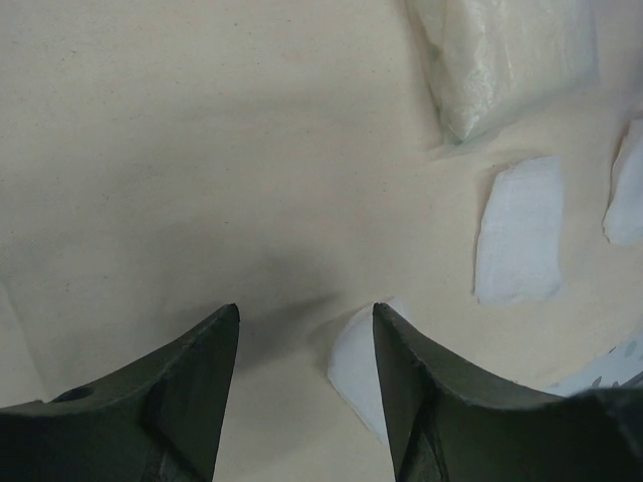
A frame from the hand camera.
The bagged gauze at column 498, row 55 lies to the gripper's right.
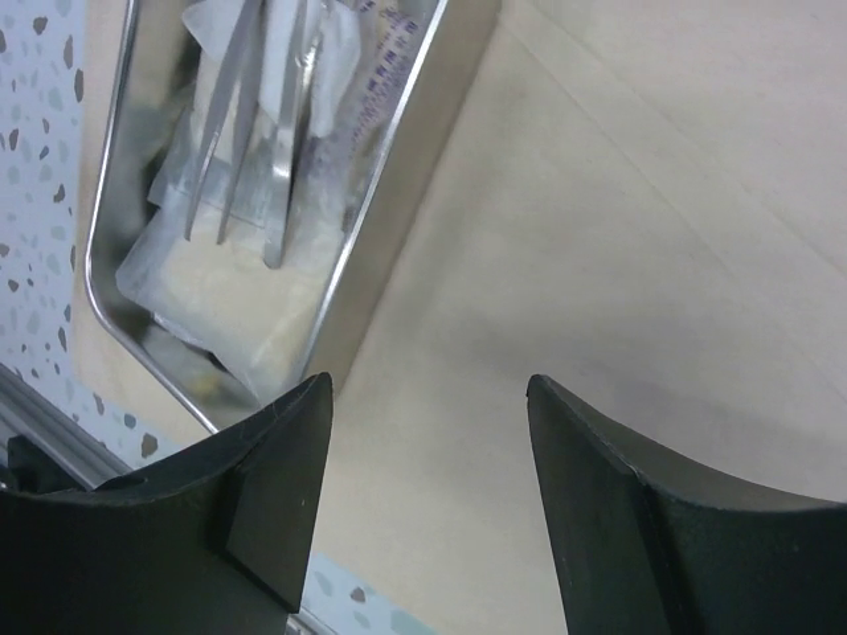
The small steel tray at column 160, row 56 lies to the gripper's left.
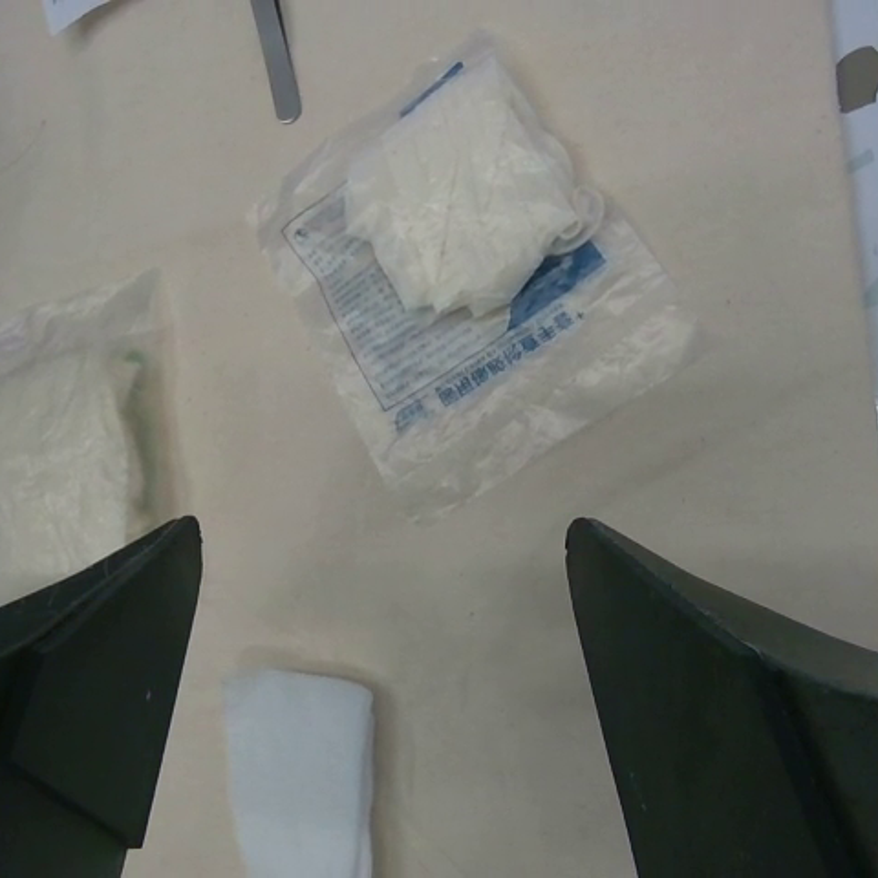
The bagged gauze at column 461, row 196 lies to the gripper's right.
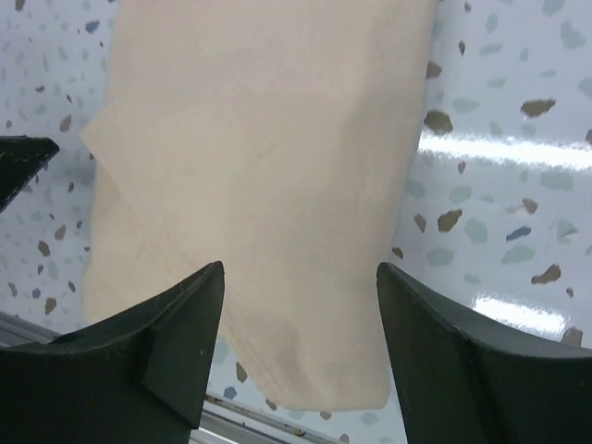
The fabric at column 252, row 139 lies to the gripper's left.
